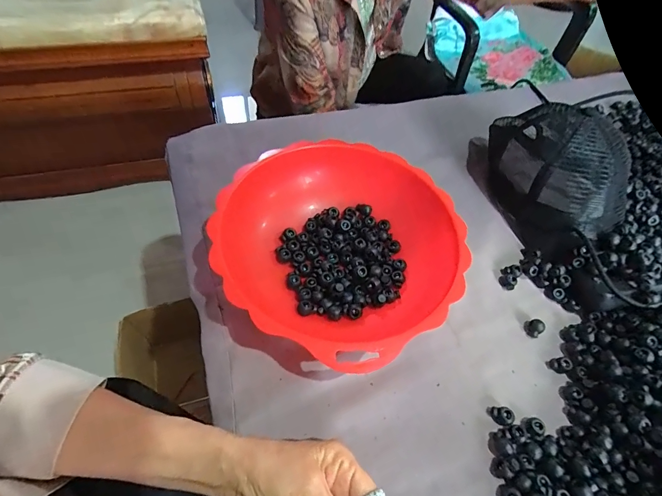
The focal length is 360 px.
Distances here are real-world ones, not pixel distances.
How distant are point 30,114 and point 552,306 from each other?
3.819ft

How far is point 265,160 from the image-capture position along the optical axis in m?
0.401

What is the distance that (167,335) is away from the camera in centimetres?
81.1

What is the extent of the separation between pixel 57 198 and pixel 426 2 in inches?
49.64

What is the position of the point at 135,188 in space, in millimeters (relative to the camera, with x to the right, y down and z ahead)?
(-631, -192, 1175)

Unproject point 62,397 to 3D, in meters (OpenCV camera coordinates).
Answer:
(-0.206, 0.115, 0.279)

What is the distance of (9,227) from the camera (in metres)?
1.153

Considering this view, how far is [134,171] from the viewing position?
112.1cm

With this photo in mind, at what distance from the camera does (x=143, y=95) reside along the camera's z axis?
920 mm

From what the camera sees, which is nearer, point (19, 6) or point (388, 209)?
point (388, 209)

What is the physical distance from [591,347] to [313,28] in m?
0.646

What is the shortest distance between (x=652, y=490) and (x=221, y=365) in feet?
1.206

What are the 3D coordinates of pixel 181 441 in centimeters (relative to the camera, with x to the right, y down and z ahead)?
(-11.0, 14.3, 26.7)

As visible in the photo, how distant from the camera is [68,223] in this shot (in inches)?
47.00

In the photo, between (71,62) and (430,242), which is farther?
(71,62)

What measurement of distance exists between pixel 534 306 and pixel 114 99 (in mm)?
1017

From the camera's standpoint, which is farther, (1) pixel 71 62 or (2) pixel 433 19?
(2) pixel 433 19

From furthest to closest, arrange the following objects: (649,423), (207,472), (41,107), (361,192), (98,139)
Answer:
(98,139), (41,107), (361,192), (649,423), (207,472)

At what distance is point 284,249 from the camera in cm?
40.2

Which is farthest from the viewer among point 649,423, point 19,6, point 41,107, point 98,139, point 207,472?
point 98,139

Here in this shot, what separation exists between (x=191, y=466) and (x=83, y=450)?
0.078 m

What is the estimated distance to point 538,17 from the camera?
1.178 metres

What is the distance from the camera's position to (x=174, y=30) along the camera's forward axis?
812 millimetres
